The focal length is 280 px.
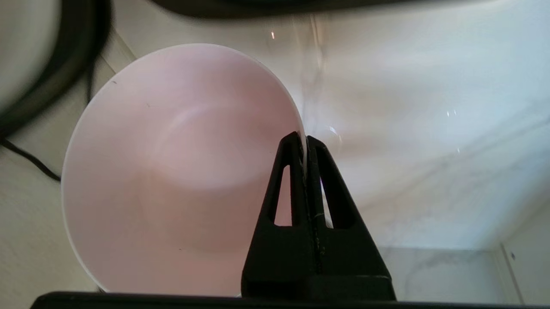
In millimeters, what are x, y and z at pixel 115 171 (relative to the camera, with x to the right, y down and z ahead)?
(-112, 11, 191)

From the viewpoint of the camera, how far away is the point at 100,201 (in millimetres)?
179

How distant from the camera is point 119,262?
0.167 m

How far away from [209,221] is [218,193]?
0.072ft

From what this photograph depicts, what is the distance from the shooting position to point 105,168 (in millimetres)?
186

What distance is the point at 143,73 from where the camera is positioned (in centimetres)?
17.8

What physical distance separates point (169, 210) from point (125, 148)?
0.054 metres

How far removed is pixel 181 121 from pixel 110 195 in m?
0.071

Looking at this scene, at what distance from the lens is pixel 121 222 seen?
185 mm

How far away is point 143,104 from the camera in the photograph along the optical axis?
0.629 feet

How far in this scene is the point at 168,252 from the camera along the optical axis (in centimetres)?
19.3

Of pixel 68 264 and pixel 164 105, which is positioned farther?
pixel 68 264

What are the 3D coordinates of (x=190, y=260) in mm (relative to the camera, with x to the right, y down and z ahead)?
(-61, 74, 194)

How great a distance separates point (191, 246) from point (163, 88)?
0.114 metres

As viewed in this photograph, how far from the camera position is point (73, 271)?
37.2 cm

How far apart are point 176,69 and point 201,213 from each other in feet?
0.341

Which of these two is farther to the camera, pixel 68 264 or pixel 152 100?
pixel 68 264

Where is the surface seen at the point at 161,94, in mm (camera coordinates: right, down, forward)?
(-80, -43, 192)

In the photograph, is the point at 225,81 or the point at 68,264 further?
the point at 68,264

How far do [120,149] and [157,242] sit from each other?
0.071 m

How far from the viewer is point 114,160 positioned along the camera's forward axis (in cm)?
19.1
